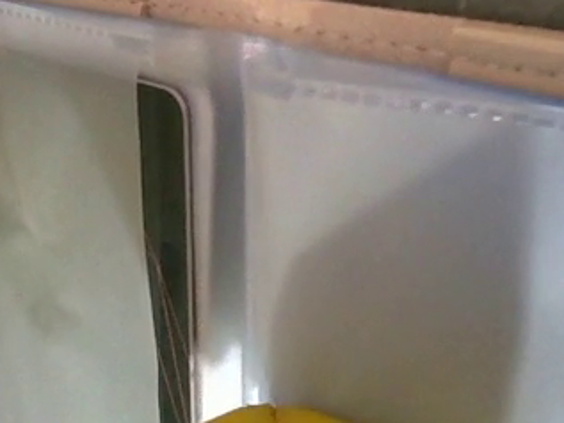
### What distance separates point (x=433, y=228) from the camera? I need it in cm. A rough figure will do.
7 cm.

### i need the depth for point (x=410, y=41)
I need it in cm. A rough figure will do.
7 cm.

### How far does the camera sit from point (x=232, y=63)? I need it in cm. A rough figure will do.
8 cm.

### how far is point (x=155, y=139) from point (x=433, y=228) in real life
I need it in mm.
41 mm.

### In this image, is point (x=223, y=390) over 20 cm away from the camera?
No.

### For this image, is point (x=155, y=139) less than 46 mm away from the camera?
No.

